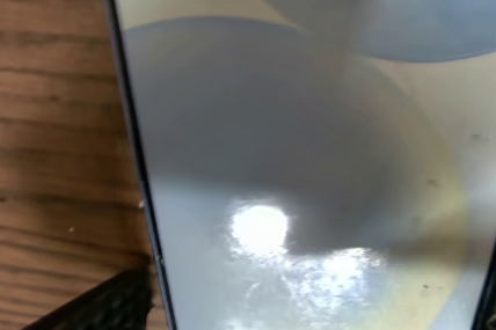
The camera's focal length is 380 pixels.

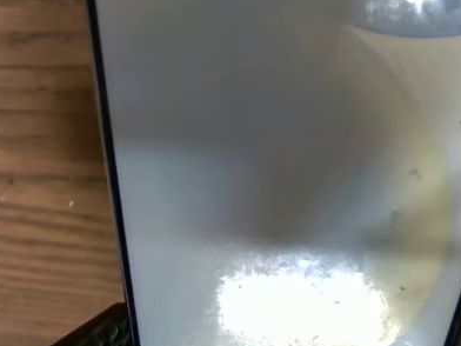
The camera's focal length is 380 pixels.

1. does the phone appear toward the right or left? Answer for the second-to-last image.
Right
